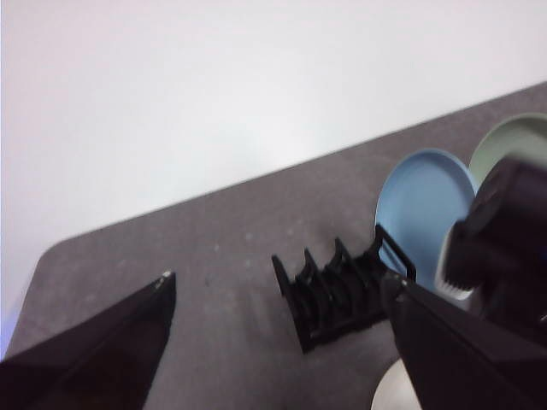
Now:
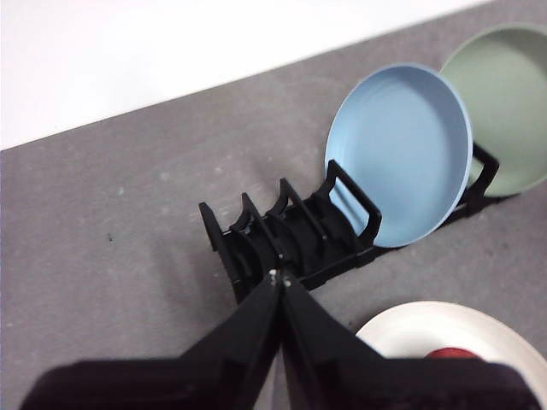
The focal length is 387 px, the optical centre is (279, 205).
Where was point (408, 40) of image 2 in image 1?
[463, 120]
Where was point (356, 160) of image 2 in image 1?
[401, 224]
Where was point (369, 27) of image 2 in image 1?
[426, 111]
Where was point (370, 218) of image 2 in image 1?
[408, 272]
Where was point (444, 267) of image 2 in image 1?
hidden
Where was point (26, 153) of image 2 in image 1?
[151, 219]
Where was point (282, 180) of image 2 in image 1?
[336, 240]
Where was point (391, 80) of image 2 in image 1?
[423, 162]
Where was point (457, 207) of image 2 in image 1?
hidden
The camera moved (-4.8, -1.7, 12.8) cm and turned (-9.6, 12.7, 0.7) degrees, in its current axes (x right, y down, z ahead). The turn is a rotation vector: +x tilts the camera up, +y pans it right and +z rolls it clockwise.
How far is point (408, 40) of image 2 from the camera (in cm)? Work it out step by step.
Same point in image 1: (463, 120)
Lens distortion: small
Corrected for the turn = (463, 120) rotated by (9.6, -12.7, -0.7) degrees = (371, 56)
Shift in x = 371 - 408 = -37 px
Pixels from centre = 371 - 279 = 92 px
Depth = (focal length * move right - pixels from centre * move ahead) / shift = (387 * (-4.8) - 92 * 12.8) / (-37) = (-1857.6 - 1177.6) / (-37) = -3035.2 / (-37) = 82.0 cm
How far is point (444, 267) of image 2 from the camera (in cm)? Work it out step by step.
Same point in image 1: hidden, so can't triangulate
Estimated depth: about 46.0 cm
